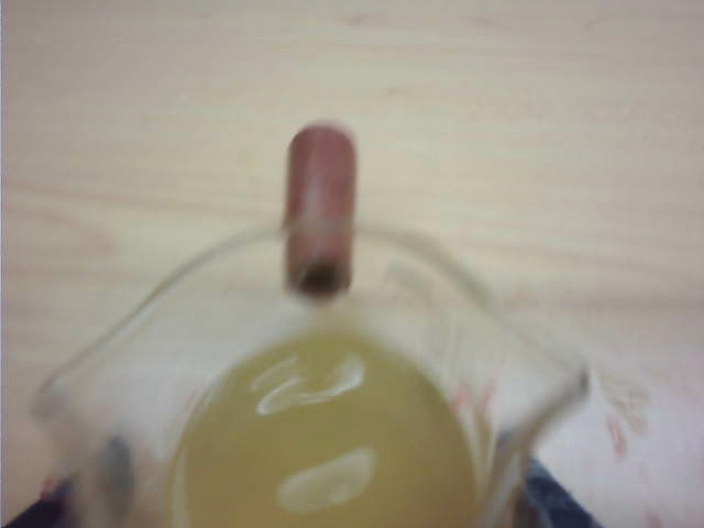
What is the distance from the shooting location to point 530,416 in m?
0.12

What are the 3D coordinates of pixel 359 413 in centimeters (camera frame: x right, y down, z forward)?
(0.0, 3.6, 11.9)

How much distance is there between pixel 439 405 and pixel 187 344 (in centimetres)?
6.8

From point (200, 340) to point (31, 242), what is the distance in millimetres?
77

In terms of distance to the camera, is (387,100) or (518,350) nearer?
(518,350)

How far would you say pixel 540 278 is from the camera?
0.487 ft

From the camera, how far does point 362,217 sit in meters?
0.17

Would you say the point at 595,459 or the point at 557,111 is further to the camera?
the point at 557,111

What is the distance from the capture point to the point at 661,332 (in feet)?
0.44

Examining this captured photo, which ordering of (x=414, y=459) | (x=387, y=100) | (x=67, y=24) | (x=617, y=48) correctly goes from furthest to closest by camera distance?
(x=67, y=24) → (x=617, y=48) → (x=387, y=100) → (x=414, y=459)

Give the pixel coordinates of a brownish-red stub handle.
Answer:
[321, 209]

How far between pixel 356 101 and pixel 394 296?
112 millimetres

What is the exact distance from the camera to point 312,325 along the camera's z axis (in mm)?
137

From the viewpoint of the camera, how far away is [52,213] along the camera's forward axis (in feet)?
0.57

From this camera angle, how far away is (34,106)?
22.7 centimetres

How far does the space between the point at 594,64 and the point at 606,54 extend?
0.045 ft

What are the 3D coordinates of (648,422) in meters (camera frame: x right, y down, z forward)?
(0.068, 0.037, 0.117)

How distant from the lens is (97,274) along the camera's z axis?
0.15 metres
